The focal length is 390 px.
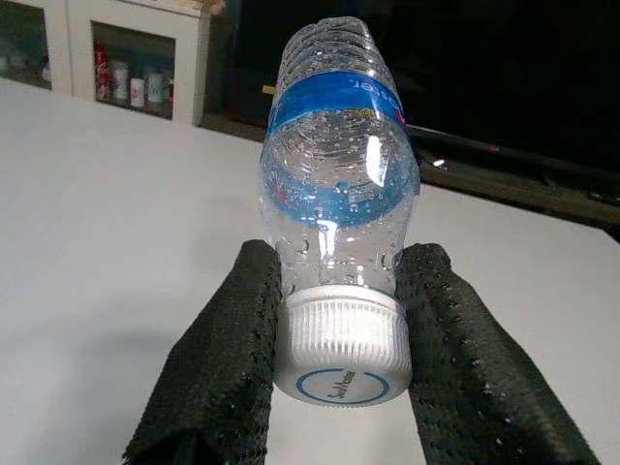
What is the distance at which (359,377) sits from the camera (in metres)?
0.08

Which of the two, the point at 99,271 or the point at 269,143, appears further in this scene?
the point at 99,271

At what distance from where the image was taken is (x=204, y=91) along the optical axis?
1.11 meters

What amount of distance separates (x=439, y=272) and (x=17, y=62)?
4.636 ft

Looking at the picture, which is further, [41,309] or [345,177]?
[41,309]

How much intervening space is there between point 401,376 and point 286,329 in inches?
0.99

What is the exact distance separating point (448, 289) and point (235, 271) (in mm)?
43

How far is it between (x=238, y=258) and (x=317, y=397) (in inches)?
1.48

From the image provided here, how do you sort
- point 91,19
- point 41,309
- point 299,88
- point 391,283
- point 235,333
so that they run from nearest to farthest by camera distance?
point 235,333 → point 391,283 → point 299,88 → point 41,309 → point 91,19

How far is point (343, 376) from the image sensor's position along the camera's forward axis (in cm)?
7.8

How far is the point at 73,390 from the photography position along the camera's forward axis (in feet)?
0.65

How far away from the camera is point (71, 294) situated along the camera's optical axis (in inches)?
10.02

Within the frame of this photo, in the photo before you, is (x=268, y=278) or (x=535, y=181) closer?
(x=268, y=278)

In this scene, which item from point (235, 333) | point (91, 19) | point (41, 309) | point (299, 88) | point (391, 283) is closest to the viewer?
point (235, 333)

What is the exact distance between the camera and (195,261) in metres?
0.31

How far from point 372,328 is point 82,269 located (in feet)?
0.88

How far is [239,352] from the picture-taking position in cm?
6.2

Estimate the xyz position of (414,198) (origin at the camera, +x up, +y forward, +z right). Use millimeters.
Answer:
(9, 116, 31)

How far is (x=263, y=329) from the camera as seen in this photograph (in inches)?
2.70

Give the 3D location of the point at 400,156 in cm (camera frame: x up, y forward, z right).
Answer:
(2.1, 11.3, 2.6)

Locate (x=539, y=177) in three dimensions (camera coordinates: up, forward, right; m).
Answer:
(0.152, 1.186, 0.695)

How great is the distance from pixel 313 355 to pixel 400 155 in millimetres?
64

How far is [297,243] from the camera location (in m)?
0.10
